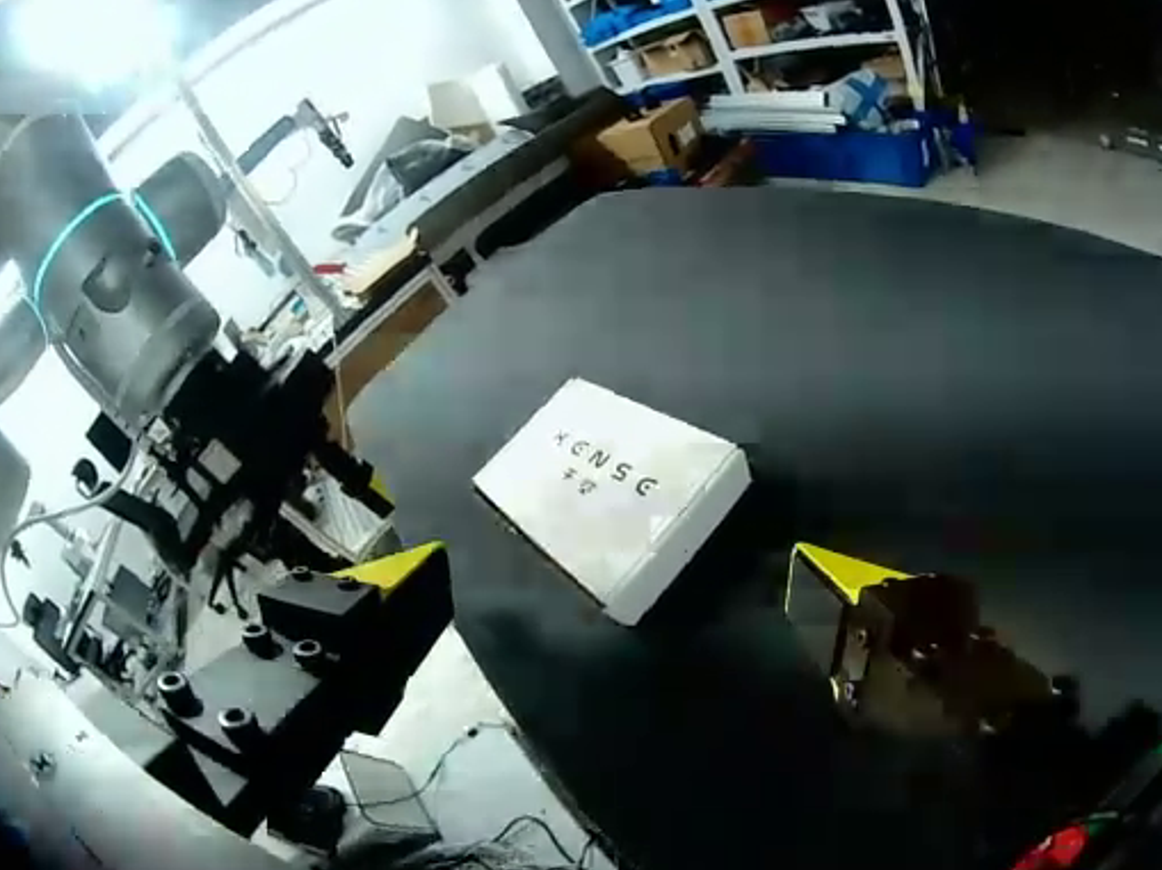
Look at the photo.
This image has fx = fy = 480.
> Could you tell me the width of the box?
14.5 centimeters
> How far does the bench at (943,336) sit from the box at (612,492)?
32.3 centimeters
